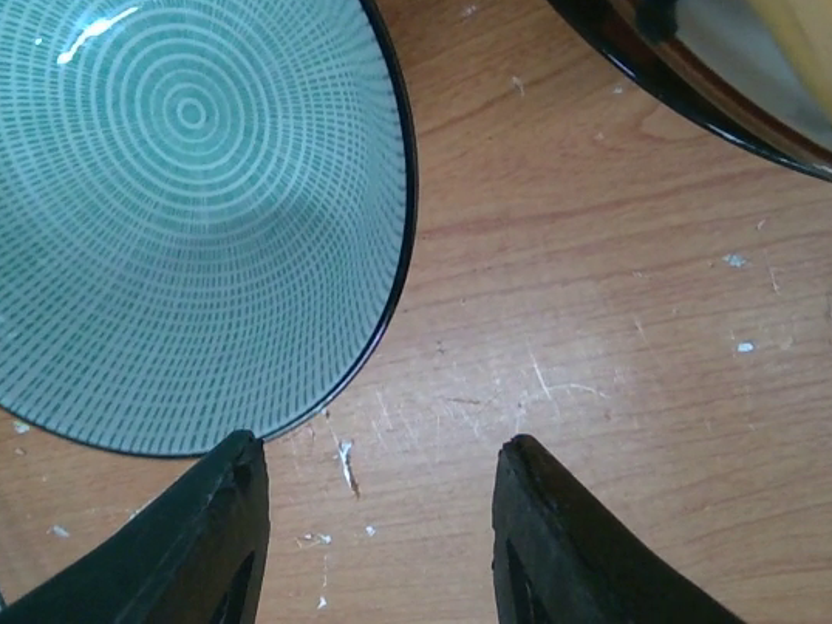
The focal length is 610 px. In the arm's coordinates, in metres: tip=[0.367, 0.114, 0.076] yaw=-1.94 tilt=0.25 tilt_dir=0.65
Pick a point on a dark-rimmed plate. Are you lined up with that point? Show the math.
Dark-rimmed plate: at (701, 51)
Spot straight below the gripper: (440, 288)
Gap right in the picture ≈ 0.039 m
Gap up in the picture ≈ 0.061 m
Picture right, in the arm's axes = (cos(yaw), sin(yaw)) = (cos(-1.94), sin(-1.94)) = (-0.361, -0.933)
Picture up, in the arm's axes = (-sin(yaw), cos(yaw)) = (0.933, -0.361)
Move = gap right × picture right + gap up × picture up = 0.039 × (-0.361, -0.933) + 0.061 × (0.933, -0.361) = (0.043, -0.058) m
Goal = tip + move = (0.367, 0.114) + (0.043, -0.058) = (0.410, 0.056) m
Distance to move = √(0.043² + (-0.058)²) = 0.072 m
Lined up (within 0.02 m)? 0.072 ≥ 0.02, so no
